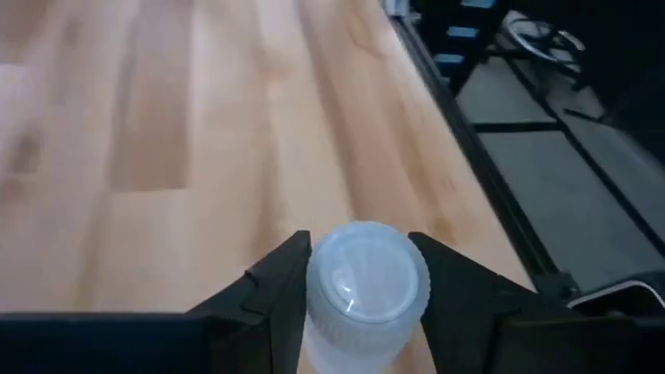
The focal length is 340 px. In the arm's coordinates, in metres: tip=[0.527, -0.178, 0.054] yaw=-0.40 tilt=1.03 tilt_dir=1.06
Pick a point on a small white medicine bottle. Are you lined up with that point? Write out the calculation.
Small white medicine bottle: pixel (366, 302)
Going straight down, the gripper lands at: (365, 248)
Offset right in the image ≈ -0.005 m
Offset up in the image ≈ -0.023 m
Image right, in the arm's axes = (cos(yaw), sin(yaw)) = (cos(-0.40), sin(-0.40)) = (0.921, -0.389)
Image up, in the arm's axes = (-sin(yaw), cos(yaw)) = (0.389, 0.921)
Move = offset right × image right + offset up × image up = -0.005 × (0.921, -0.389) + (-0.023) × (0.389, 0.921) = (-0.014, -0.019) m
New position = tip + move = (0.527, -0.178) + (-0.014, -0.019) = (0.513, -0.197) m
Distance to move = √((-0.014)² + (-0.019)²) = 0.024 m
Lined up (within 0.02 m)? 0.024 ≥ 0.02, so no
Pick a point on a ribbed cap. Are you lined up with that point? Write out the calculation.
Ribbed cap: pixel (320, 296)
Going straight down, the gripper lands at: (365, 248)
Offset right in the image ≈ -0.016 m
Offset up in the image ≈ -0.020 m
Image right, in the arm's axes = (cos(yaw), sin(yaw)) = (cos(-0.40), sin(-0.40)) = (0.921, -0.389)
Image up, in the arm's axes = (-sin(yaw), cos(yaw)) = (0.389, 0.921)
Move = offset right × image right + offset up × image up = -0.016 × (0.921, -0.389) + (-0.020) × (0.389, 0.921) = (-0.023, -0.012) m
New position = tip + move = (0.527, -0.178) + (-0.023, -0.012) = (0.504, -0.190) m
Distance to move = √((-0.023)² + (-0.012)²) = 0.026 m
Lined up (within 0.02 m)? 0.026 ≥ 0.02, so no
